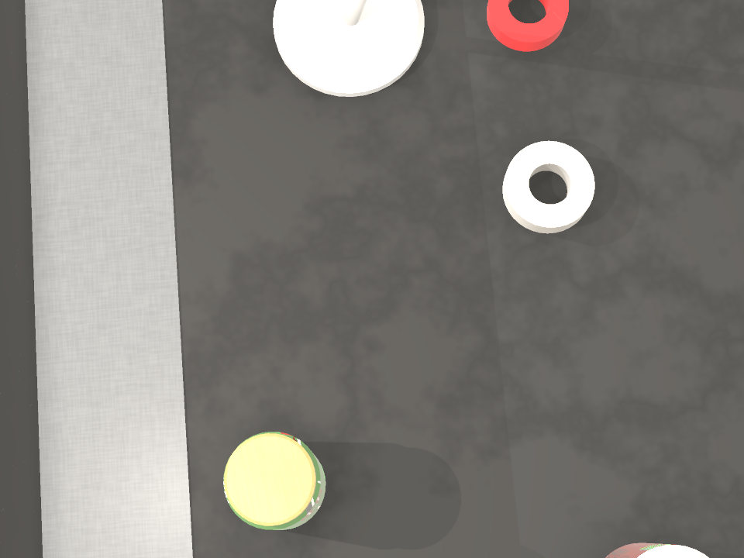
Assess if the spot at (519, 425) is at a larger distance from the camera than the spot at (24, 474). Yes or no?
no
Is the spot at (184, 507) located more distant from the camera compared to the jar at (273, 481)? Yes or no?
yes
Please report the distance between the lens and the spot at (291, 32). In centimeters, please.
97.5 cm
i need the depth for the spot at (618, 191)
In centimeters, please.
96.7 cm
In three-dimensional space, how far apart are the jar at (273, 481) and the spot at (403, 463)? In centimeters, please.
14.3 cm
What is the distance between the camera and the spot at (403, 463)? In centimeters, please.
92.7 cm
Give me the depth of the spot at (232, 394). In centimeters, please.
93.7 cm
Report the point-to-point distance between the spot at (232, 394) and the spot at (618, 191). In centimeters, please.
33.5 cm
